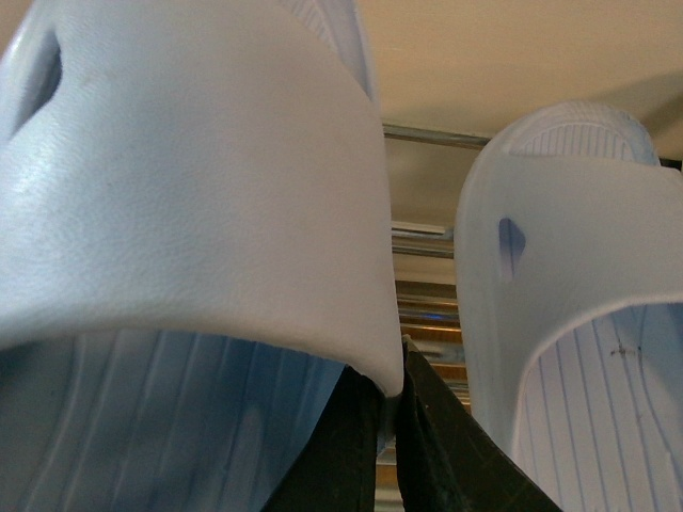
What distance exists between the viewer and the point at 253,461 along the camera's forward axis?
0.111m

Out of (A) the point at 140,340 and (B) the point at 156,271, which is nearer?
(B) the point at 156,271

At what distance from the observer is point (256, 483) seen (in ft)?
0.354

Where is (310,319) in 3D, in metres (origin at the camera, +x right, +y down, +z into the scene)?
(-0.005, 0.009, 0.063)

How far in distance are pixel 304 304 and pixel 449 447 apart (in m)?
0.031

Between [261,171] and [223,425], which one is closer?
[261,171]

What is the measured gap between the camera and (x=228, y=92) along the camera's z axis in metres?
0.068

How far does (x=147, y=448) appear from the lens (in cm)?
11.1

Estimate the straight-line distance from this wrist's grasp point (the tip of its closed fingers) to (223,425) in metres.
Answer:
0.049

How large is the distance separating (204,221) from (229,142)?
0.014m

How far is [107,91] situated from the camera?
0.214ft

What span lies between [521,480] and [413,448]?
1.9cm

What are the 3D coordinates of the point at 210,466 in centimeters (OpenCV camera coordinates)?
(-3.4, 5.3, 11.1)

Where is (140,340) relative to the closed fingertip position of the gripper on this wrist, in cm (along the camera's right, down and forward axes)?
(-6.5, 0.1, 1.6)

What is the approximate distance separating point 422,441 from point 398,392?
11 mm

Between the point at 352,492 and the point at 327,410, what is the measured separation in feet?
0.050

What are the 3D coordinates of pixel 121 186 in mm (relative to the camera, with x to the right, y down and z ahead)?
(-30, -10, 59)

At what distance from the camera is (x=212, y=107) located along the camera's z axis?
2.59 inches

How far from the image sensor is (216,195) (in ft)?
0.197

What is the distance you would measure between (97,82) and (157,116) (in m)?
0.013

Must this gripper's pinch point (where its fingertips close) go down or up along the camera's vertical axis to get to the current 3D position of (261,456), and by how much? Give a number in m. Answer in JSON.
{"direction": "down", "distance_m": 0.029}

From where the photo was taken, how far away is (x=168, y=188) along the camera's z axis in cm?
5.9

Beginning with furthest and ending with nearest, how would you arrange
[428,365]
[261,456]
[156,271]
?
1. [261,456]
2. [428,365]
3. [156,271]

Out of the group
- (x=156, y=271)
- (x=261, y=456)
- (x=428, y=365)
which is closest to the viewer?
(x=156, y=271)

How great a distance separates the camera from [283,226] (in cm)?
6.4

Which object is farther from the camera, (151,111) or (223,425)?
(223,425)
